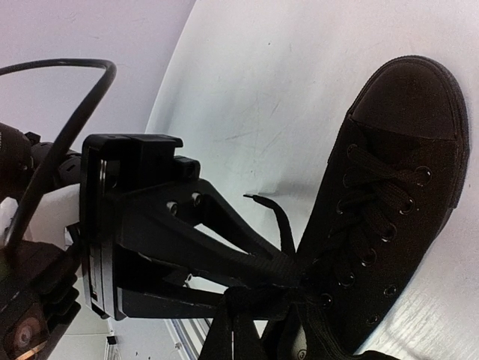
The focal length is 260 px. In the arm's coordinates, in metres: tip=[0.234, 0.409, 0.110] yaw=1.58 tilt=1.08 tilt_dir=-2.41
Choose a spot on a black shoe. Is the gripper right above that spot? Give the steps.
Black shoe: pixel (391, 187)
Spot straight below the gripper: (300, 295)
Gap right in the image ≈ 0.043 m
Gap up in the image ≈ 0.051 m
Image right, in the arm's axes = (cos(yaw), sin(yaw)) = (cos(1.58), sin(1.58)) = (-0.009, 1.000)
Image up, in the arm's axes = (-sin(yaw), cos(yaw)) = (-1.000, -0.009)
Move = gap right * image right + gap up * image up = 0.043 * (-0.009, 1.000) + 0.051 * (-1.000, -0.009) = (-0.051, 0.043) m
Goal = tip + move = (0.234, 0.409) + (-0.051, 0.043) = (0.183, 0.452) m
Length of the move = sqrt((-0.051)^2 + 0.043^2) = 0.067 m
Lined up (within 0.02 m)? 0.067 >= 0.02, so no
